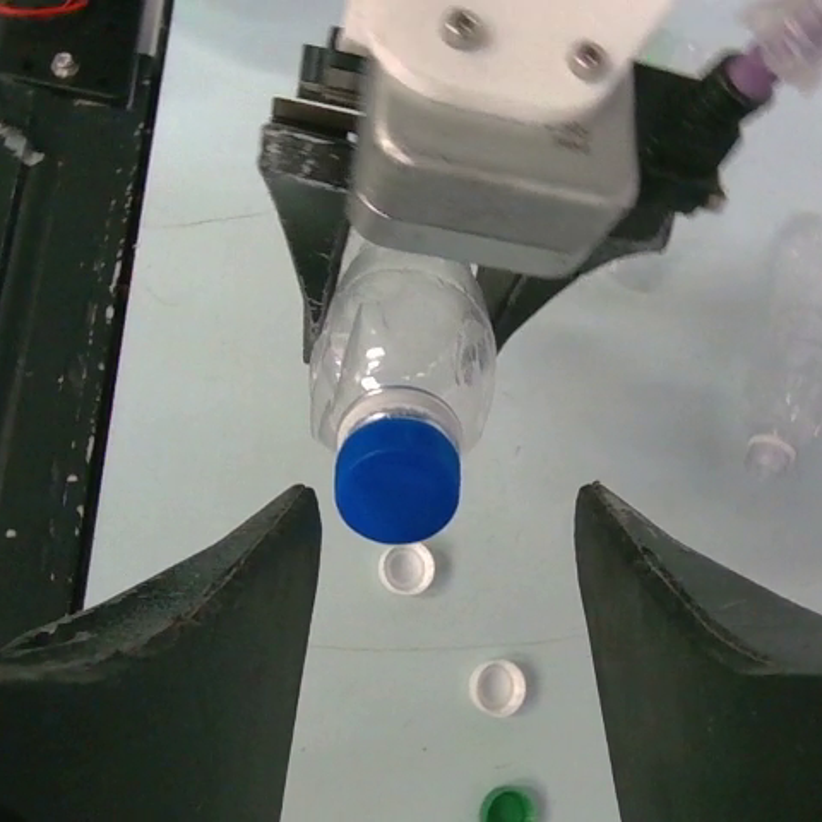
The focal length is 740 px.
which way from the gripper is the white cap at pixel 499,684 in the image, left or right?
[A] left [B] right
Answer: [B] right
If the blue cap at pixel 398,463 marks the destination, how far should the white cap at pixel 499,684 travel left/right, up/down and forward/back as the camera sees it?
[A] 4.1cm to the left, then 14.7cm down, then 26.5cm back [B] 4.1cm to the right, then 14.7cm down, then 26.5cm back [C] 4.1cm to the right, then 14.7cm up, then 26.5cm back [D] 4.1cm to the left, then 14.7cm up, then 26.5cm back
Answer: [D] 4.1cm to the left, then 14.7cm up, then 26.5cm back
